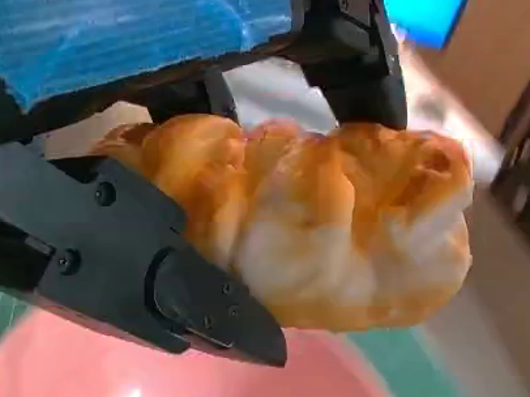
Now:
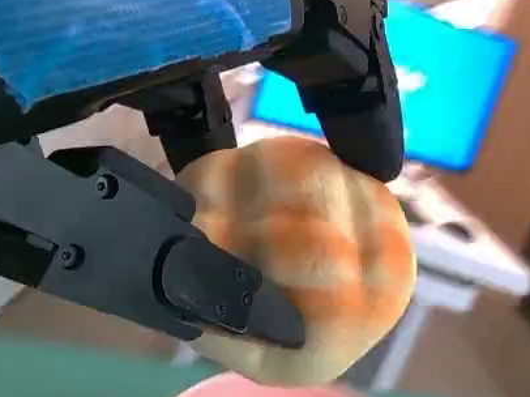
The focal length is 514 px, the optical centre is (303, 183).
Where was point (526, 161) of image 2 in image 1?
[515, 41]
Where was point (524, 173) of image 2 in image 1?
[511, 54]
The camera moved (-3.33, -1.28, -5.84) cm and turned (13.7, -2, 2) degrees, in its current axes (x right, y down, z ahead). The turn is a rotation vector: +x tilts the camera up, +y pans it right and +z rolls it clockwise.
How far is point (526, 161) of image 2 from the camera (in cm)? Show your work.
In image 1: (515, 41)
Lens distortion: small
With the camera's turn undone = (515, 41) rotated by (-13.7, 2, -2) degrees = (525, 159)
Parallax in y = 159 - 161 = -2 px, too small to triangulate
Depth by eye ~ 326.4 cm
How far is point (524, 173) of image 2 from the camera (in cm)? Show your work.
In image 1: (511, 54)
Lens distortion: small
With the camera's turn undone = (511, 54) rotated by (-13.7, 2, -2) degrees = (523, 171)
Parallax in y = 171 - 173 = -2 px, too small to triangulate
Depth by eye ~ 326.9 cm
